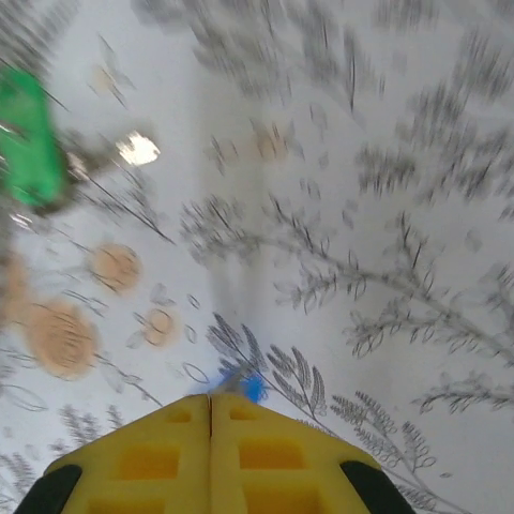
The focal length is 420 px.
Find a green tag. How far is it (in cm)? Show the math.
Pixel: (29, 149)
Endpoints: (8, 68), (42, 205)
Apparent size = √((42 − 8)² + (205 − 68)²) = 141 px
Physical size ≈ 5.2 cm
Depth = focal length × physical size / apparent size = 420 × 5.2 / 141 = 15.5 cm
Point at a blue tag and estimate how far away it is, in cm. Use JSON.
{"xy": [253, 387], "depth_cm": 14.7}
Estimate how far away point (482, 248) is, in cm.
12.6
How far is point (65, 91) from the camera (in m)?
0.149
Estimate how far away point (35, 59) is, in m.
0.150
